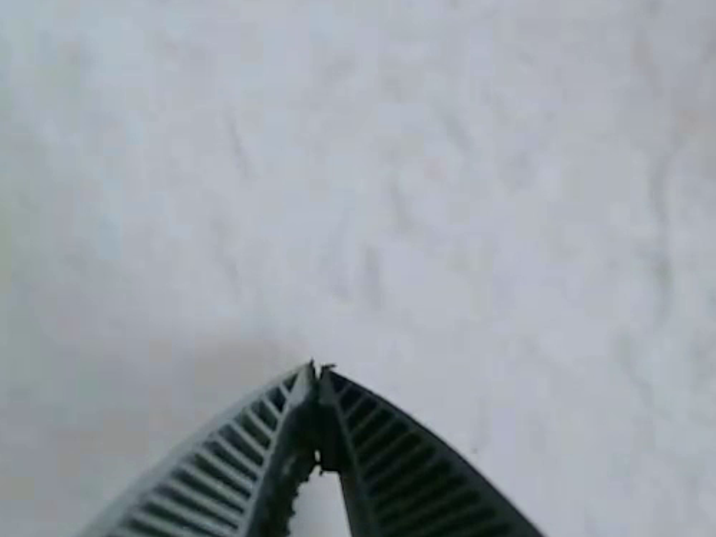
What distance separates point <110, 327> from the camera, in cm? It's roughly 14.6 centimeters from the lens.
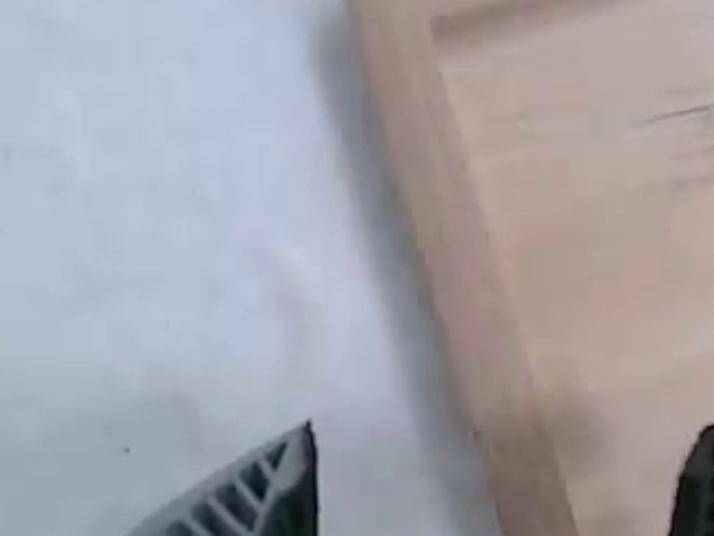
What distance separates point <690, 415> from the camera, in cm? It's roughly 13.9 centimeters from the lens.
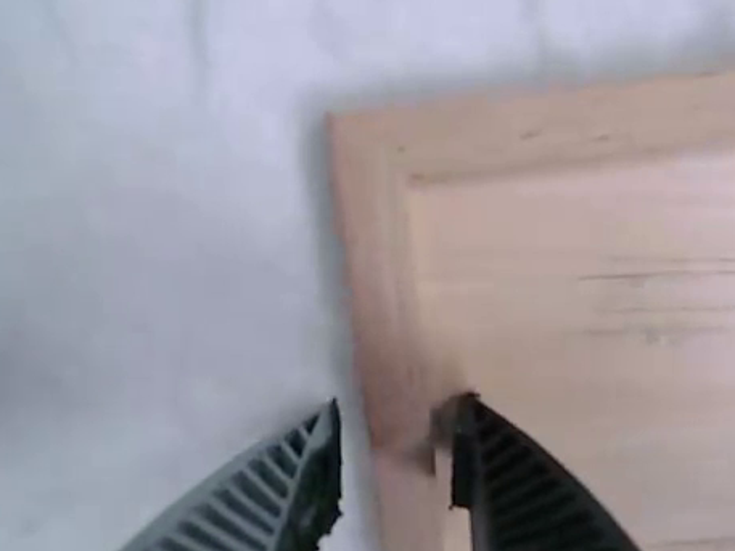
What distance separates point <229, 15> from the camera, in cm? It's roughly 9.7 centimeters from the lens.
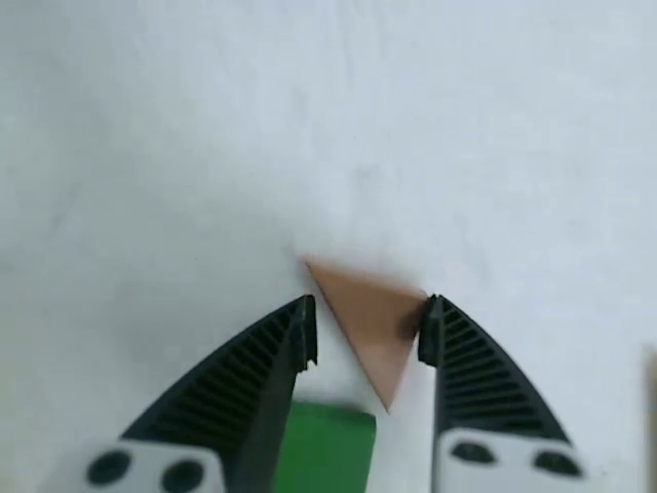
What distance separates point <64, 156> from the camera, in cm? It's roughly 12.3 centimeters from the lens.
